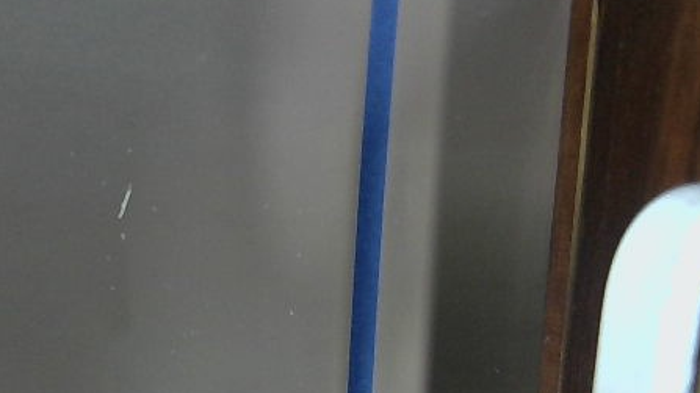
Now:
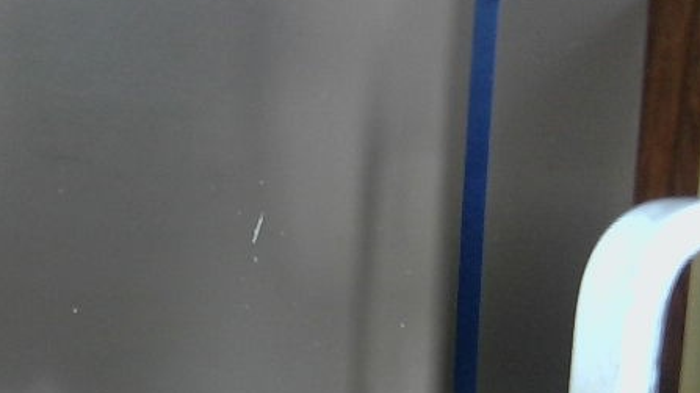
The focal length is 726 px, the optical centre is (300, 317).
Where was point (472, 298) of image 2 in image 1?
[369, 284]
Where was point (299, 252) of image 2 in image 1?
[175, 229]
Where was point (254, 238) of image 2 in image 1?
[121, 213]
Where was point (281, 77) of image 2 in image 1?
[153, 32]
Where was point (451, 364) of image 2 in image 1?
[346, 355]
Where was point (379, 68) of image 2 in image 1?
[267, 28]
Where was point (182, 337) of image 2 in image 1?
[37, 319]
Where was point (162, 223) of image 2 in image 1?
[12, 190]
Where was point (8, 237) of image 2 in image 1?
out of view
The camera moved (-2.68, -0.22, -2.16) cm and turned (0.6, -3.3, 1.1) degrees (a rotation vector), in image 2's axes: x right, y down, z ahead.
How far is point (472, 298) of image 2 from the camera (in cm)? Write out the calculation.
Match in image 1: (369, 284)
Lens distortion: small
Corrected for the turn = (369, 284) rotated by (-0.6, 3.3, -1.1) degrees = (411, 290)
Disparity in x = 411 - 472 = -61 px
Pixels from centre = 411 - 300 = 111 px
Depth = (focal length * move right - pixels from centre * move ahead) / disparity = (726 * (-2.68) - 111 * (-2.16)) / (-61) = (-1945.68 - (-239.76)) / (-61) = -1705.92 / (-61) = 28.0 cm
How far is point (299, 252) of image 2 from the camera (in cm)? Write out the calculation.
Match in image 1: (175, 229)
Lens distortion: small
Corrected for the turn = (175, 229) rotated by (-0.6, 3.3, -1.1) degrees = (216, 239)
Disparity in x = 216 - 299 = -83 px
Pixels from centre = 216 - 300 = -84 px
Depth = (focal length * move right - pixels from centre * move ahead) / disparity = (726 * (-2.68) - (-84) * (-2.16)) / (-83) = (-1945.68 - 181.44) / (-83) = -2127.12 / (-83) = 25.6 cm
